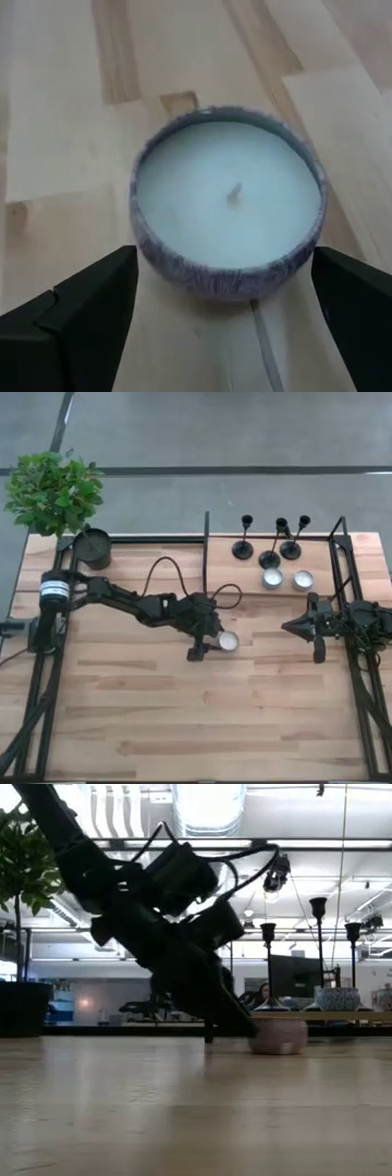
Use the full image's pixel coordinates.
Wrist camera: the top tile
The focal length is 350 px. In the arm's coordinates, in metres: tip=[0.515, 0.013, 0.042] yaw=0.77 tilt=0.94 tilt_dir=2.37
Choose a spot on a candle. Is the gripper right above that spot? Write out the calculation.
Candle: pixel (227, 207)
Spot straight below the gripper: (227, 261)
Gap right in the image ≈ 0.000 m
Gap up in the image ≈ 0.010 m
Image right, in the arm's axes = (cos(yaw), sin(yaw)) = (cos(0.77), sin(0.77)) = (0.718, 0.696)
Image up, in the arm's axes = (-sin(yaw), cos(yaw)) = (-0.696, 0.718)
Move = gap right · image right + gap up · image up = 0.000 · (0.718, 0.696) + 0.010 · (-0.696, 0.718) = (-0.007, 0.007) m
Goal = tip + move = (0.515, 0.013) + (-0.007, 0.007) = (0.508, 0.020) m
Distance to move = √((-0.007)² + 0.007²) = 0.010 m
Lined up (within 0.02 m)? 0.010 < 0.02, so yes
